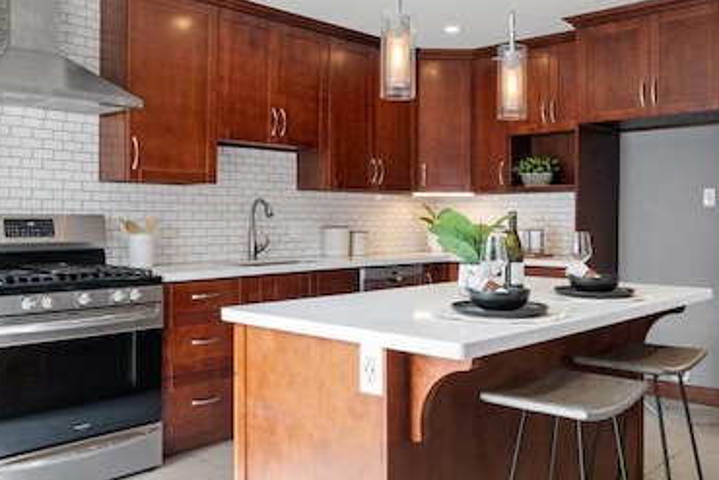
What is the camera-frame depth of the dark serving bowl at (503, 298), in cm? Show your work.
Opposite edges: (468, 301), (529, 297)
Physical size parallel to the image plane ≈ 17.8 cm
Size in pixels = √((529 − 468)² + (301 − 297)²) = 61 px
Focal length ≈ 710 px
Depth = focal length × physical size / size in pixels = 710 × 17.8 / 61 = 207.2 cm
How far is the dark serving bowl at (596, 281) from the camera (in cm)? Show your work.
Opposite edges: (568, 284), (619, 282)
Physical size parallel to the image plane ≈ 19.1 cm
Size in pixels = √((619 − 568)² + (284 − 282)²) = 51 px
Depth = focal length × physical size / size in pixels = 710 × 19.1 / 51 = 265.9 cm
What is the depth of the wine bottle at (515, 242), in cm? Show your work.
Opposite edges: (511, 210), (517, 284)
Physical size parallel to the image plane ≈ 24.3 cm
Size in pixels = √((517 − 511)² + (284 − 210)²) = 74 px
Depth = focal length × physical size / size in pixels = 710 × 24.3 / 74 = 233.1 cm
